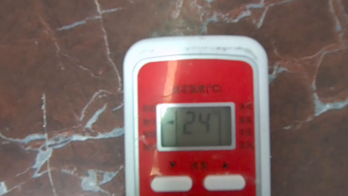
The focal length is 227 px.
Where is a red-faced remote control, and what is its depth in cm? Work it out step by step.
Pixel: (197, 131)
Opposite edges: (125, 164), (269, 162)
Apparent span = sqrt((269 - 125)^2 + (164 - 162)^2) = 144 px
True span: about 5.3 cm
Depth = focal length * true span / apparent span = 227 * 5.3 / 144 = 8.4 cm
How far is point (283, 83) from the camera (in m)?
0.098
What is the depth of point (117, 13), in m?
0.098
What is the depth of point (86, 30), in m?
0.099
